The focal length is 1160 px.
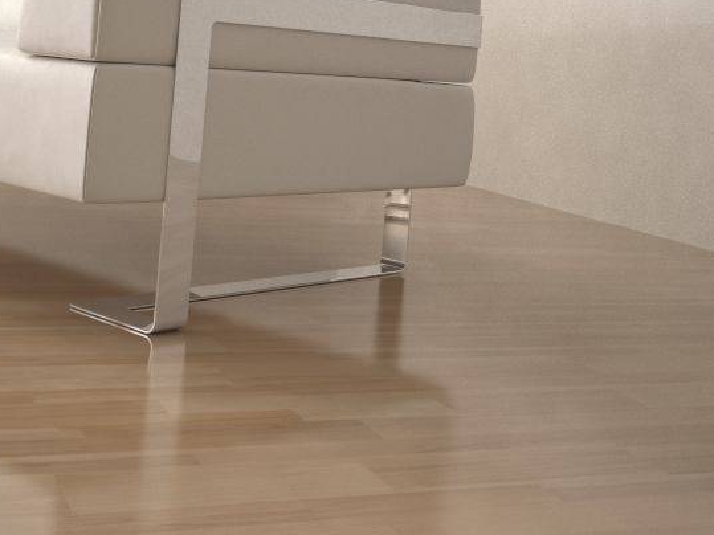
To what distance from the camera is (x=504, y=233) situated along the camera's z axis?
2.97 meters

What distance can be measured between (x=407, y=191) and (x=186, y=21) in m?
0.81

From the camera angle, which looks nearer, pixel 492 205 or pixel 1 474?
pixel 1 474

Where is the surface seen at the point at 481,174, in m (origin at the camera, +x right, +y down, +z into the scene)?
(0.42, -0.31, 3.97)

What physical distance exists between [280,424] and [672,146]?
205cm

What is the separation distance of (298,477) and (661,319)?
1.09 metres

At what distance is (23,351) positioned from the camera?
1518 millimetres

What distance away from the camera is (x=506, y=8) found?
3.80 m

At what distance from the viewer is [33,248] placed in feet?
7.21

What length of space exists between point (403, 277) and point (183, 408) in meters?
0.96

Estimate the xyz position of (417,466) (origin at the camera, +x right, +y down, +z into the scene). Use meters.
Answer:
(0.06, 0.19, 1.26)

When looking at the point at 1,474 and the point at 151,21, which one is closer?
the point at 1,474

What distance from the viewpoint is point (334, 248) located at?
8.27ft

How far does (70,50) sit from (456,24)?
81 cm

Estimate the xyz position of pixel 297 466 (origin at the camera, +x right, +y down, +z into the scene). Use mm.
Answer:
(-61, 191, 1225)

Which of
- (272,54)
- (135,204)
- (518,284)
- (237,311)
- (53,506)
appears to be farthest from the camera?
(135,204)

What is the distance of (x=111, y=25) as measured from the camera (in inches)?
58.8

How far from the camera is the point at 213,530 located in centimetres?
105

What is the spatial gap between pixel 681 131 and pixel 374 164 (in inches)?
54.9

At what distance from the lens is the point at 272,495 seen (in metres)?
1.14

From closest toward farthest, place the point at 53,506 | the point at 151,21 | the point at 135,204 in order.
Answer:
the point at 53,506 → the point at 151,21 → the point at 135,204

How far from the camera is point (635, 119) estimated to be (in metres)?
3.25

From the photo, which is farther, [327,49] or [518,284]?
[518,284]
